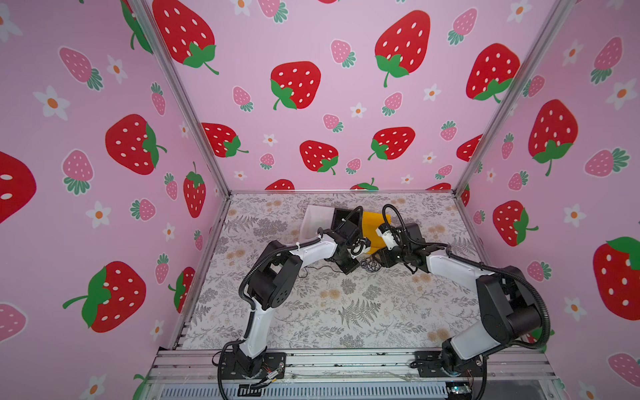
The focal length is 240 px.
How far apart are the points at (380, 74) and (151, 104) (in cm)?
75.5
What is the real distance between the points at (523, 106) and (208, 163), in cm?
126.7
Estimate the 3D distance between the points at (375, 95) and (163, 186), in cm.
81.7
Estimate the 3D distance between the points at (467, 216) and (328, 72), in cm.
92.0
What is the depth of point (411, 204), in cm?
119.3
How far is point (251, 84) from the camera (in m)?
0.884
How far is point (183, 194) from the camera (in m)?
0.918
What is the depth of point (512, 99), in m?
0.886
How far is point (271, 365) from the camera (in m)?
0.748
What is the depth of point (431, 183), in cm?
124.7
